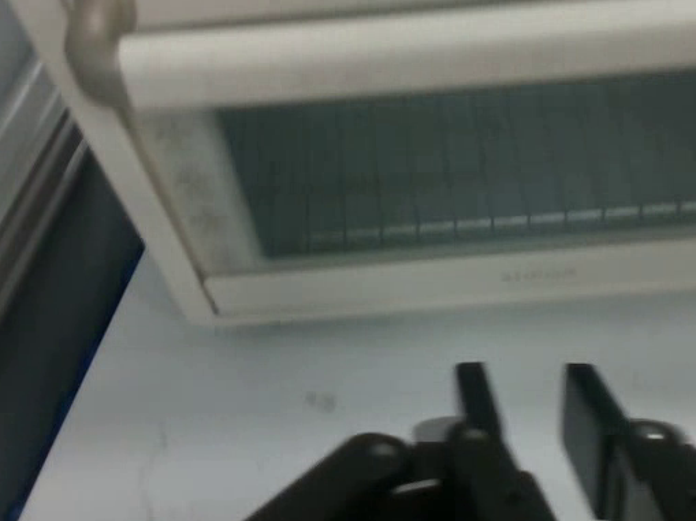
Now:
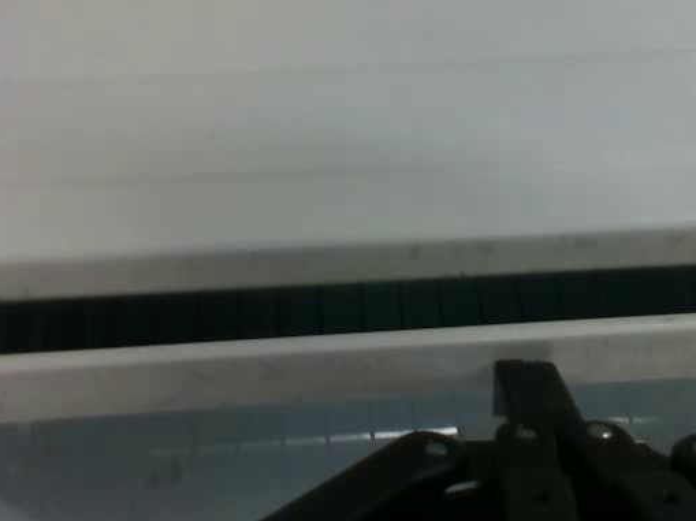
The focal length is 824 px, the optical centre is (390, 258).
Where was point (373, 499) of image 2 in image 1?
on the gripper
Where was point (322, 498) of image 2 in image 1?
on the gripper
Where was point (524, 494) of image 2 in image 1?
on the gripper
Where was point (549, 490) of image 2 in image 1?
on the gripper
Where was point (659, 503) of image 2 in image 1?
on the gripper
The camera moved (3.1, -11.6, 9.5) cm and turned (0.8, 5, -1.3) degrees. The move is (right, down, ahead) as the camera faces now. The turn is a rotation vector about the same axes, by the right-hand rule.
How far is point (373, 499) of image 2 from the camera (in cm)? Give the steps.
In image 1: it moves with the camera, so can't triangulate
Depth ≈ 11.7 cm
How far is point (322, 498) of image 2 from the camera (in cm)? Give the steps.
In image 1: it moves with the camera, so can't triangulate
Depth ≈ 11.7 cm
